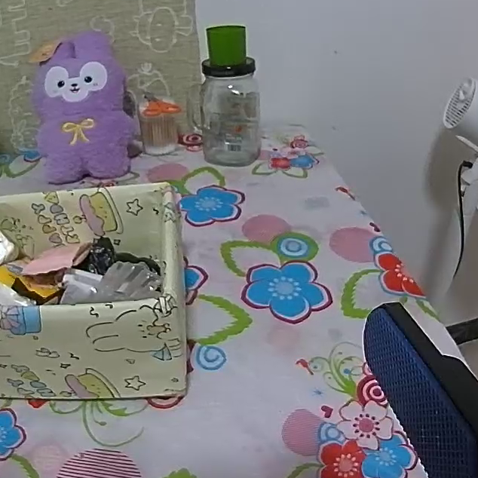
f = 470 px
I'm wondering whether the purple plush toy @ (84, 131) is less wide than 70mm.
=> no
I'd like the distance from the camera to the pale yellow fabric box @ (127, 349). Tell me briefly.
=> Around 277mm.
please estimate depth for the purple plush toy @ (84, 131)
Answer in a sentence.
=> The camera is 615mm from the purple plush toy @ (84, 131).
